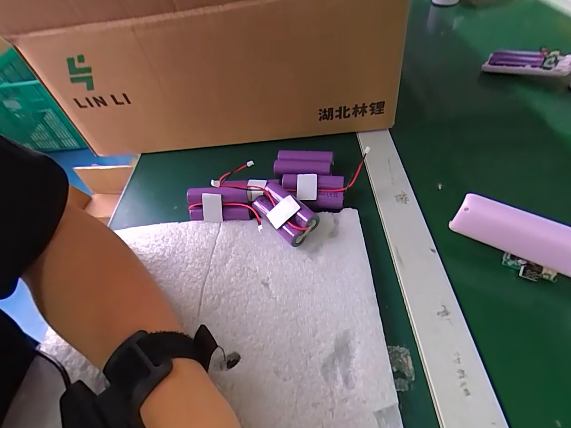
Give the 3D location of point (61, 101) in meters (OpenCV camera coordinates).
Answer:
(-0.267, -0.134, 0.367)

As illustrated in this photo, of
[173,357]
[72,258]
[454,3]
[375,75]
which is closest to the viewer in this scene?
[173,357]

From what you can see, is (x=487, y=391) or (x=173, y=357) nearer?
(x=173, y=357)

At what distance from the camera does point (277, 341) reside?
236 millimetres

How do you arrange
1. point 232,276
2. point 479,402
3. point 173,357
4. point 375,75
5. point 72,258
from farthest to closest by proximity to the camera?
point 375,75 > point 232,276 > point 72,258 > point 479,402 > point 173,357

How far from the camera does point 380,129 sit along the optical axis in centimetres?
40.1

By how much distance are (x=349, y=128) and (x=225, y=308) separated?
0.897 ft

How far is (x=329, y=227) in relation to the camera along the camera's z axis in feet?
0.984

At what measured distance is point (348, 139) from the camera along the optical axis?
0.406 metres

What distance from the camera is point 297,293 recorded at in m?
0.258

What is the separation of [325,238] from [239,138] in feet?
0.651

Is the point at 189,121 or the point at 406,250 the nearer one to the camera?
the point at 406,250

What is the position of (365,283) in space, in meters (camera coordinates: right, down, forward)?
(0.067, 0.058, 0.256)

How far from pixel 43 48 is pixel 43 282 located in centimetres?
25.0

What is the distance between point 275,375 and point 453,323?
14.3cm

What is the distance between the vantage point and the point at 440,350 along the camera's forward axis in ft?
0.750

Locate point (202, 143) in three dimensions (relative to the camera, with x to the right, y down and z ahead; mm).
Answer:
(-114, -96, 422)

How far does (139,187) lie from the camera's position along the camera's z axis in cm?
39.3

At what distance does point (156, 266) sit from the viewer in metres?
0.292

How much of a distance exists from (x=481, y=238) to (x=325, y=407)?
0.614ft

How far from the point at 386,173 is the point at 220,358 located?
0.255m

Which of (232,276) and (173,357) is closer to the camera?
(173,357)

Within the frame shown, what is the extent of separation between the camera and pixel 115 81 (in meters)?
0.338
